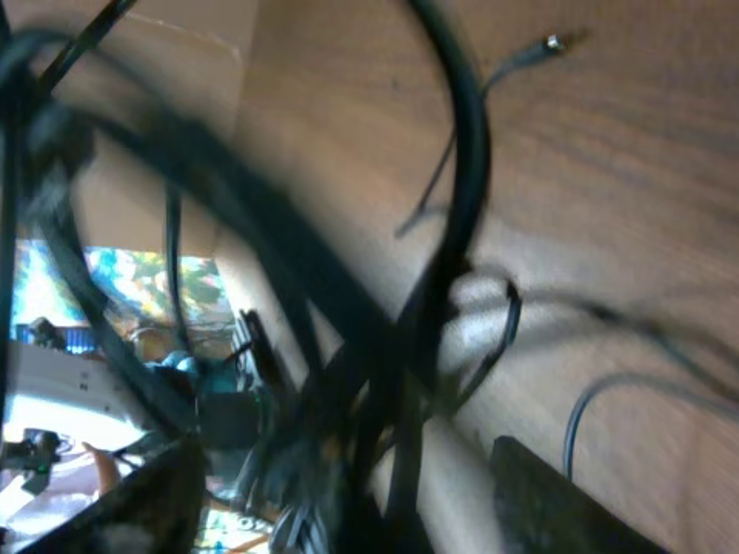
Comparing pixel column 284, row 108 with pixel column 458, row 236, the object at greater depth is pixel column 284, row 108.
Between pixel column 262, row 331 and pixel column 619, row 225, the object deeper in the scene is pixel column 262, row 331.
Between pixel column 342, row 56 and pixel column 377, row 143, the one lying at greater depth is pixel column 342, row 56.
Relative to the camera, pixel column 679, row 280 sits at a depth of 19.4 centimeters.
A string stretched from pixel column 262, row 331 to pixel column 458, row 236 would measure 41.5 centimeters.
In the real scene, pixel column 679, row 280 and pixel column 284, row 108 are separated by 58.6 centimeters, point to point.
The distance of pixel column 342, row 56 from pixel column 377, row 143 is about 14.8 centimeters.
